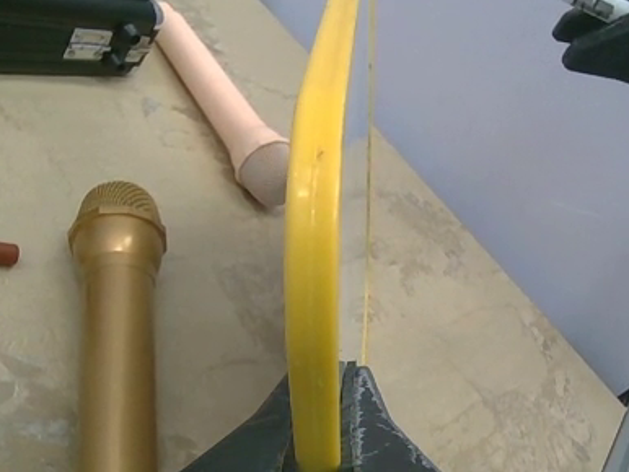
Input: Which is at less depth: the surface at column 211, row 176 or the surface at column 527, row 332?
Output: the surface at column 211, row 176
Input: How far back from the lens is the surface at column 191, row 441?
Output: 0.314m
Input: Estimate how far from the lens the surface at column 44, row 199 is.
Output: 0.375m
Input: Work out how far the surface at column 471, row 108 is from the camera's viewpoint.
Output: 0.738m
Input: The surface at column 191, row 441 from the surface at column 499, row 181, distance?
Output: 0.525m
Input: Depth estimate for the surface at column 618, row 124, please.
Output: 0.652m
Input: Checking: how far is the surface at column 499, row 181 from my camera right now?
Output: 0.729m
